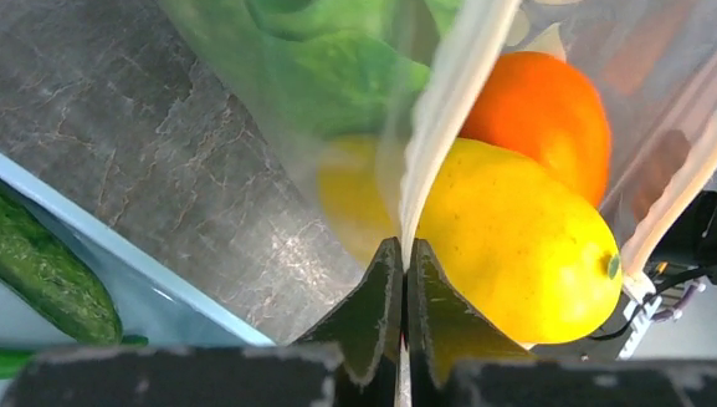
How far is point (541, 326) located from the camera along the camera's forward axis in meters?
0.145

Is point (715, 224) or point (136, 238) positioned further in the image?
point (715, 224)

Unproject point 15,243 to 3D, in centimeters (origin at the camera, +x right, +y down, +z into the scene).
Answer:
(-13.3, 1.5, 22.3)

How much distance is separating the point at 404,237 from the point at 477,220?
0.114ft

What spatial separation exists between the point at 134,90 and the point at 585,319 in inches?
8.95

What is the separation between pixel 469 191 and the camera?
162 mm

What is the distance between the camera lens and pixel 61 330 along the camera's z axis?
24.6 centimetres

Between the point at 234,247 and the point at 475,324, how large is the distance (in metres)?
0.223

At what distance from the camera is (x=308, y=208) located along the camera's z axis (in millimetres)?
312

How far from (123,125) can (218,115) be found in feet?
0.146

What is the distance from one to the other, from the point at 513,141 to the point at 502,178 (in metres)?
0.033

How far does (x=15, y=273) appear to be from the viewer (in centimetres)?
22.6

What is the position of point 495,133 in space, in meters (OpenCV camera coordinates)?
(0.049, -0.025, 0.189)

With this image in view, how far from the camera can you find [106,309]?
0.248 m

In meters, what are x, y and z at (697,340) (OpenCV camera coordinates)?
(0.341, 0.138, 0.511)

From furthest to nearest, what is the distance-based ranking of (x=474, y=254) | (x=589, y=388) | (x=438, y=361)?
(x=474, y=254), (x=438, y=361), (x=589, y=388)

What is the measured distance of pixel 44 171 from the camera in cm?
25.3

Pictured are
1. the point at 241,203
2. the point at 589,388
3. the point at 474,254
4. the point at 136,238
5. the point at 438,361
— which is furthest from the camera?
the point at 241,203

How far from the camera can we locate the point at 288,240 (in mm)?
308

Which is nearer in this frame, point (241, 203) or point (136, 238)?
point (136, 238)

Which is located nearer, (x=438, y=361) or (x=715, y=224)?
(x=438, y=361)

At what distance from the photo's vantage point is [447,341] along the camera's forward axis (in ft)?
0.261

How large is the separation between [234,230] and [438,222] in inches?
6.13
